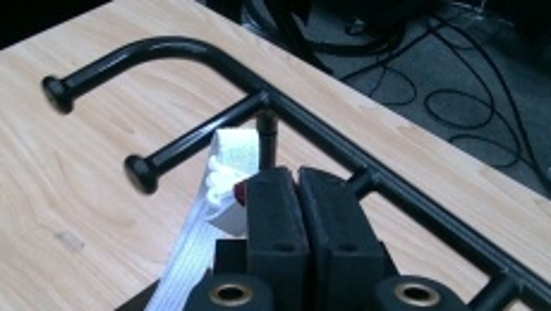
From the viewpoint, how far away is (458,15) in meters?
1.855

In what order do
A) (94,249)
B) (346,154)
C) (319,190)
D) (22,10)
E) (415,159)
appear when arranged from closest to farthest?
(319,190), (346,154), (94,249), (415,159), (22,10)

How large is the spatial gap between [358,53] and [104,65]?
1525 mm

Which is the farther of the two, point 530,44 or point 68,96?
point 530,44

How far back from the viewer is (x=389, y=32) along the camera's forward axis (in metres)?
1.673

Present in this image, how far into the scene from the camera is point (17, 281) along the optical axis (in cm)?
32.1

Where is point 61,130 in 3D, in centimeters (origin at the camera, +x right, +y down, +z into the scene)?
(-17.5, -2.0, 41.9)

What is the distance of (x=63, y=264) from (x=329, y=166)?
208 millimetres

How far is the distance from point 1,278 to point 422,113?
1.314m

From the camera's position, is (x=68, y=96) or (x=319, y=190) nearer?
(x=319, y=190)

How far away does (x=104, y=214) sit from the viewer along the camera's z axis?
36.3 cm

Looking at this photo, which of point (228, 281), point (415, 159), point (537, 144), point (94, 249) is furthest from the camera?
point (537, 144)

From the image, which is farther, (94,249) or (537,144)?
(537,144)

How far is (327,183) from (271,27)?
156.3 cm

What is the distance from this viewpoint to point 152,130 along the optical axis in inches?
16.81

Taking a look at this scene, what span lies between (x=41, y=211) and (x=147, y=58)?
0.743 feet

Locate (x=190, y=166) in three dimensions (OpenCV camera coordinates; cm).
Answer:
(-6.6, 0.9, 40.2)

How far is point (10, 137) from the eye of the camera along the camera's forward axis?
1.345 ft

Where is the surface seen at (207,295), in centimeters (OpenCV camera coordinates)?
(-0.9, 1.9, 7.0)

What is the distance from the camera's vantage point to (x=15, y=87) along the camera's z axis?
0.453m

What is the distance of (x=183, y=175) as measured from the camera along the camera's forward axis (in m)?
0.394

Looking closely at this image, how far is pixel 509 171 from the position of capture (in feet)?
4.436

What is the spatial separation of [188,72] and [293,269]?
424 mm
